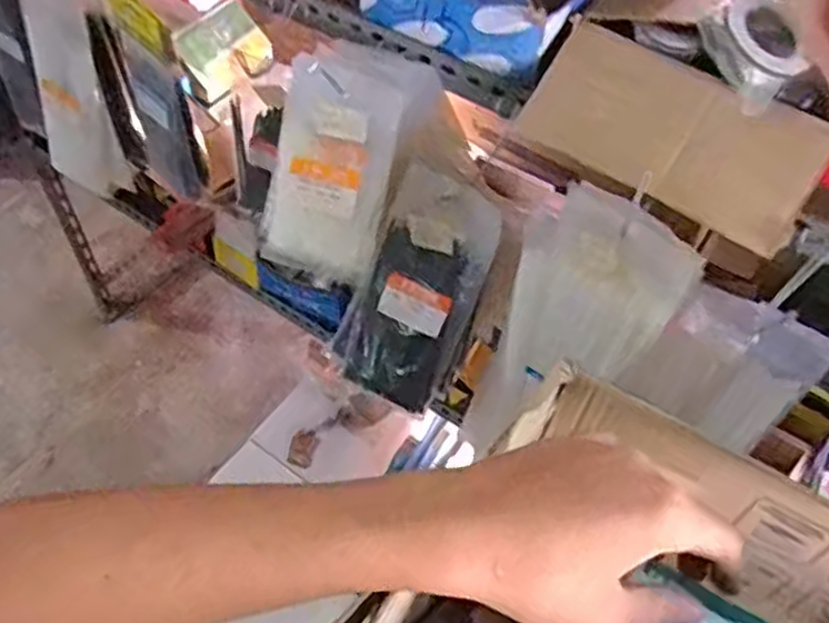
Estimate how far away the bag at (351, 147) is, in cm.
65.0
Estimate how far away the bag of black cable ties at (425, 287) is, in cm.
68.5
